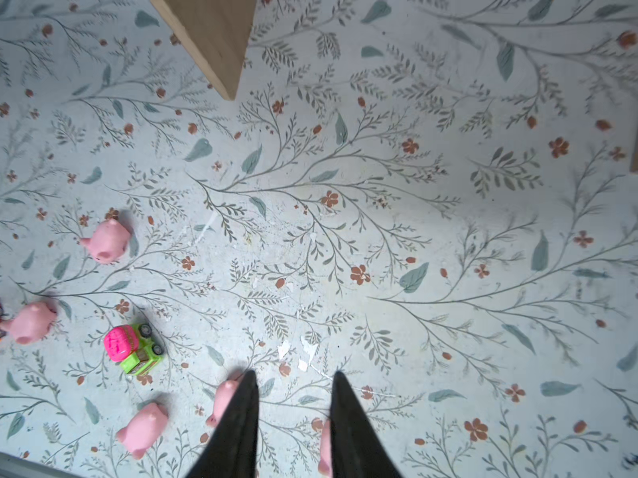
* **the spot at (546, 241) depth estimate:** 26.0 cm
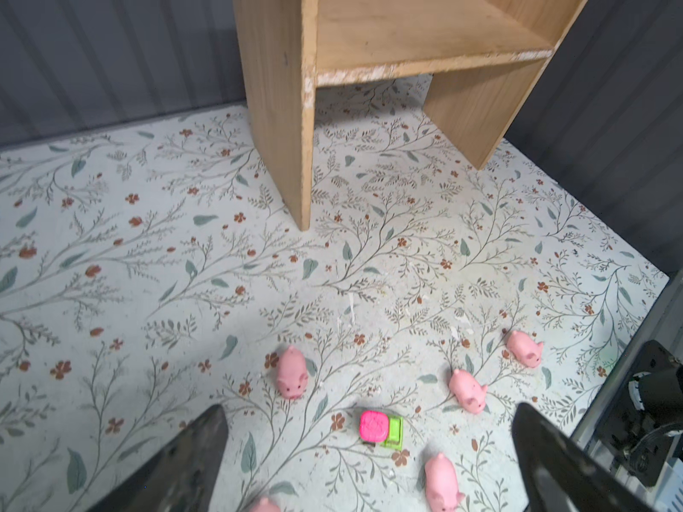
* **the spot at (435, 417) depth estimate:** 32.0 cm
